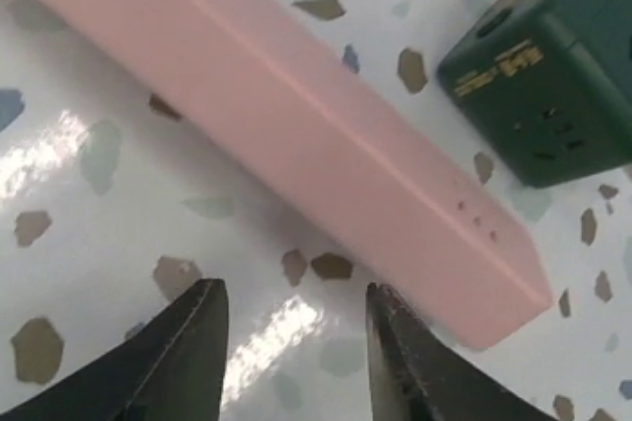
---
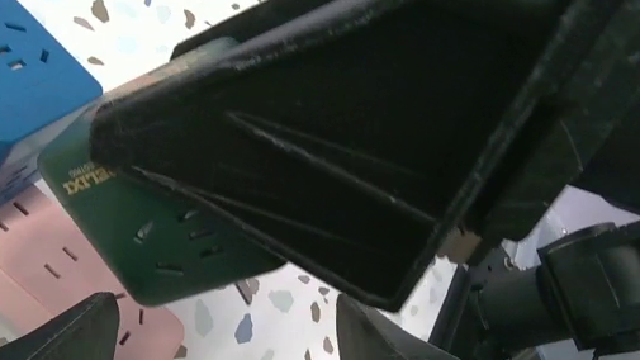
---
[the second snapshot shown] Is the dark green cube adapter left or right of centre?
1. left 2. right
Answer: 1. left
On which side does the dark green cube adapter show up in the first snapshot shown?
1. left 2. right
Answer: 2. right
